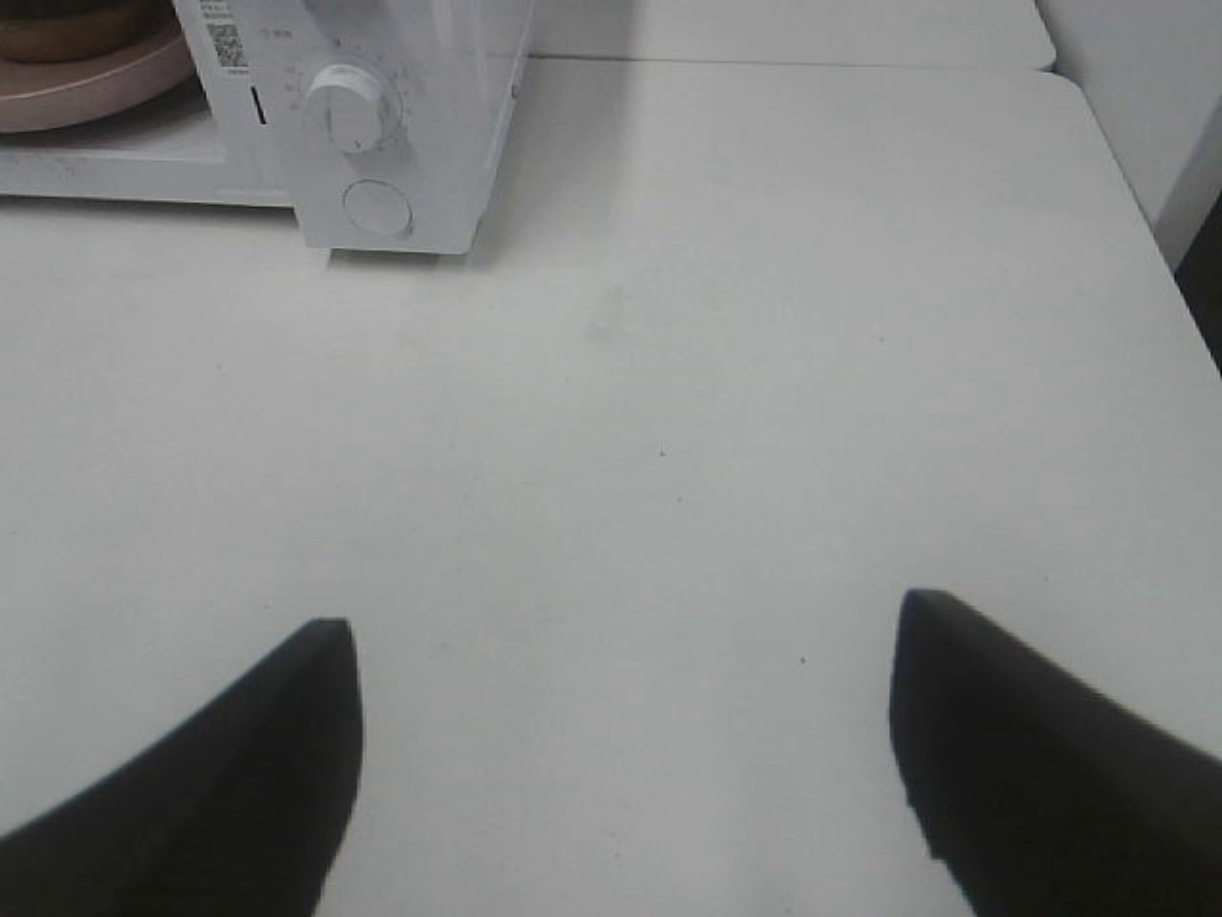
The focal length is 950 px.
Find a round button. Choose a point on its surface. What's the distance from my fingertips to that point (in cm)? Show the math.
Where the fingertips would meet: at (612, 671), depth: about 12.0 cm
Round button: at (375, 205), depth: about 49.5 cm
Forward = object depth - fingertip depth = 49.5 - 12.0 = 37.5 cm
Right of the fingertips: about -12.2 cm
Down from the fingertips: about -14.4 cm
Distance = sqrt(forward^2 + right^2 + down^2) = sqrt(37.5^2 + (-12.2)^2 + (-14.4)^2) = 42.0 cm
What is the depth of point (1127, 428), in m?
0.451
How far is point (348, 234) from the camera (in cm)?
51.0
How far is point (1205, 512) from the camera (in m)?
0.419
